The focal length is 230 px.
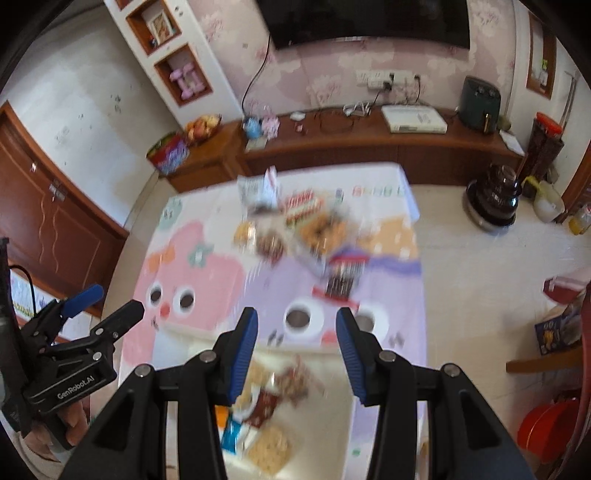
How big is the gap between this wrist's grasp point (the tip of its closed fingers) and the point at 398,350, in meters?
0.243

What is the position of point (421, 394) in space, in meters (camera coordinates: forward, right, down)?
(0.060, 0.045, 0.050)

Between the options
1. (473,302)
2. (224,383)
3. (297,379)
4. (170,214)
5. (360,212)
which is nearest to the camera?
(224,383)

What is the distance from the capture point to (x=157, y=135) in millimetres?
2063

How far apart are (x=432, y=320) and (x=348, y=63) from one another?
4.638 feet

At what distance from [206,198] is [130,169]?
2.112 meters

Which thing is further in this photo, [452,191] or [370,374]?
[452,191]

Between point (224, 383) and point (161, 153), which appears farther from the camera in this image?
point (161, 153)

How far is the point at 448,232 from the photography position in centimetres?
102.3

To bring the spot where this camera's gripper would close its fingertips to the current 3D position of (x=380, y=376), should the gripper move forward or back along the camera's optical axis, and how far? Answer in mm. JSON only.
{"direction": "back", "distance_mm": 62}

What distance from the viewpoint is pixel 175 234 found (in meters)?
0.542

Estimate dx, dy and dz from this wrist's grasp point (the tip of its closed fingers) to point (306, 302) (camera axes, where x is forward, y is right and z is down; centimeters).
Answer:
(23.7, 1.5, 4.3)

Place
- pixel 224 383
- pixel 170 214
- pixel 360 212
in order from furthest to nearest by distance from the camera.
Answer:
1. pixel 170 214
2. pixel 360 212
3. pixel 224 383

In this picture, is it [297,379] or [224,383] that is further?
[297,379]

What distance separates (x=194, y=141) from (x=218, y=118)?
8.08 inches

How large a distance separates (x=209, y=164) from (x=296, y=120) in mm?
591

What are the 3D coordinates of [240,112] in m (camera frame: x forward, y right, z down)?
(1.193, -0.354, -0.899)

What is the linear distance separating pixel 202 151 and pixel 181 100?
18.89 inches

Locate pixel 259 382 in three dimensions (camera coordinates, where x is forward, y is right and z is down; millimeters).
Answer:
(300, -56, 194)

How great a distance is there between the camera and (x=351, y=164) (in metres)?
1.142

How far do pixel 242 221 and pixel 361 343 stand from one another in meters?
0.444

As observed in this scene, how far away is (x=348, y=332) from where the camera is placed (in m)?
0.094

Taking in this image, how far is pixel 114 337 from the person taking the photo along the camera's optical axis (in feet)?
0.352

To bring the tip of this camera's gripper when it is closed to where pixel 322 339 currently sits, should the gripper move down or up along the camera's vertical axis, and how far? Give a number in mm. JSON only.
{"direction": "down", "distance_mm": 96}

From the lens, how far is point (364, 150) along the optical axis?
103.4 cm

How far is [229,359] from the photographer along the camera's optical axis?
0.253 ft

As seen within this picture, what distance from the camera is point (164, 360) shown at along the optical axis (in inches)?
12.26
